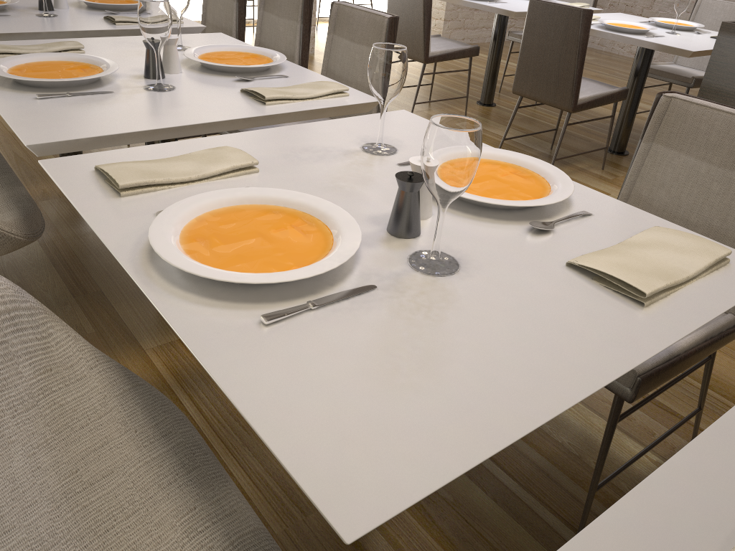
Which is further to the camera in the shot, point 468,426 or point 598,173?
point 598,173

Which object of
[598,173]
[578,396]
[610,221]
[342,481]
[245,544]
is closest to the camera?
[342,481]

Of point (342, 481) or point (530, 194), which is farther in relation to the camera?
point (530, 194)

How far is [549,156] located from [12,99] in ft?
10.1

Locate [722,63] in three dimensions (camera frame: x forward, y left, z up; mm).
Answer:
(2421, -1351, 706)

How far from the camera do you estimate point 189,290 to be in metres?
0.87

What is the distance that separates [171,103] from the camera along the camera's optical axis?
1619mm

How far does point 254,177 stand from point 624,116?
3325 millimetres

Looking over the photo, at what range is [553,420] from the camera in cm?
182

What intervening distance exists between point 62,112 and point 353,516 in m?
1.28

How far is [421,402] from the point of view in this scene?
0.71 meters

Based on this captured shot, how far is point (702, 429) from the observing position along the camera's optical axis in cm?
184

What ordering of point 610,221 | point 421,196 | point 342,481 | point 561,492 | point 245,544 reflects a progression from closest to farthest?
point 342,481 < point 245,544 < point 421,196 < point 610,221 < point 561,492

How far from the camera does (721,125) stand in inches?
58.3

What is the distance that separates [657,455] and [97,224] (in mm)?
1537

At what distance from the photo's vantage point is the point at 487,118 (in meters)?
4.51

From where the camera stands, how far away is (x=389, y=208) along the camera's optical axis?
1.17 metres

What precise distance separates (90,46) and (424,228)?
1554 mm

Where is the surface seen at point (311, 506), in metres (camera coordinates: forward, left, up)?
(1.49, 0.13, -0.60)

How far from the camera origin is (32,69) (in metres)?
1.72

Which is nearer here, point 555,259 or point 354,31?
point 555,259

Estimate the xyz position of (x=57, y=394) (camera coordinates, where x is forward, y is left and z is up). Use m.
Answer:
(1.02, 0.50, -0.23)

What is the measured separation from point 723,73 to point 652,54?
1453 mm
